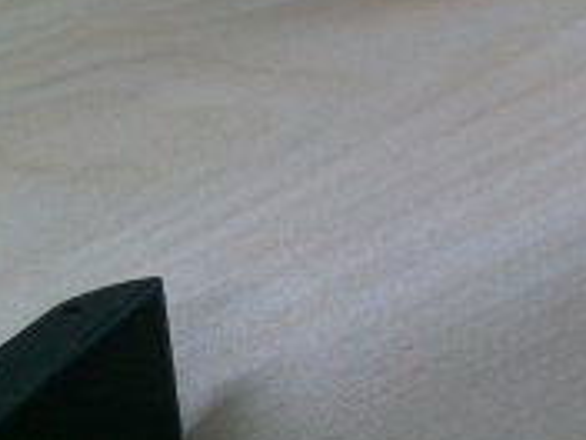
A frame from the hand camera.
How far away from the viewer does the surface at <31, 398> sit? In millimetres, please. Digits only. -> 75
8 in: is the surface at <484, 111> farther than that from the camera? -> no
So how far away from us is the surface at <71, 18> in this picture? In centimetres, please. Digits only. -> 18.6
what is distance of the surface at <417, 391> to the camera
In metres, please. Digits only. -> 0.127
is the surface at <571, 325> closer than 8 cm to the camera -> no
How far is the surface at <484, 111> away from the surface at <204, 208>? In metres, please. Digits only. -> 0.061
